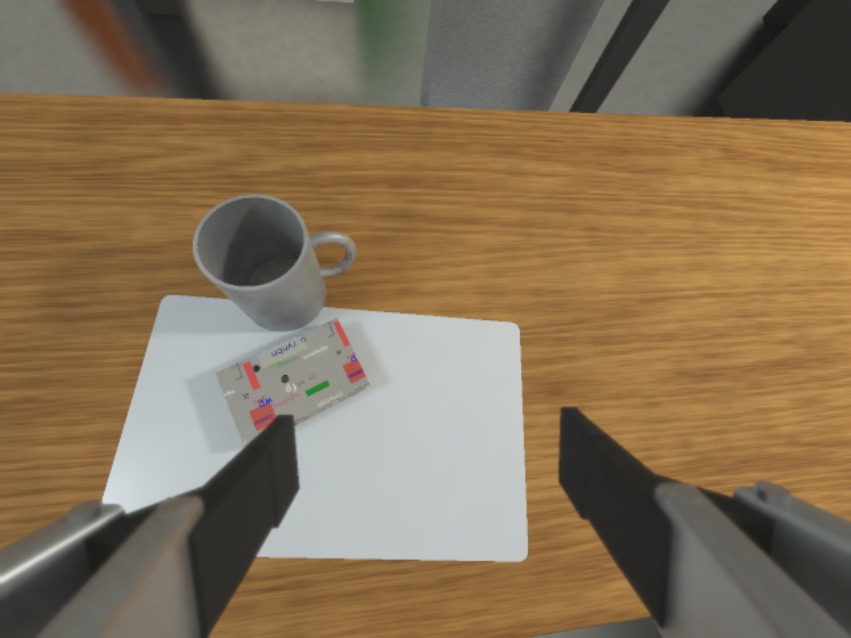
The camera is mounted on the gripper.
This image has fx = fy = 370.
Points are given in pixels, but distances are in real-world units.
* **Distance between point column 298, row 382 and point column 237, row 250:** 132mm
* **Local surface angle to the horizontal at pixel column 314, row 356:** 0°
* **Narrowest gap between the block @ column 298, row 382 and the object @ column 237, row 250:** 14mm
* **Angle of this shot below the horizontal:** 70°
